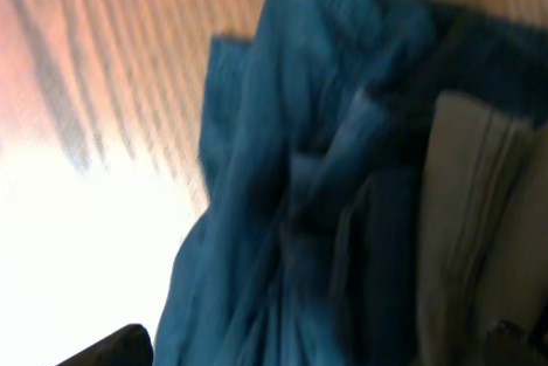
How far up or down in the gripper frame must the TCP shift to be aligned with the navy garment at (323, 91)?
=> Up by 1.9 inches.
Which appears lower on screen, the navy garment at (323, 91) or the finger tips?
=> The finger tips.
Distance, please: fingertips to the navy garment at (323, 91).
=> Roughly 3.8 inches.
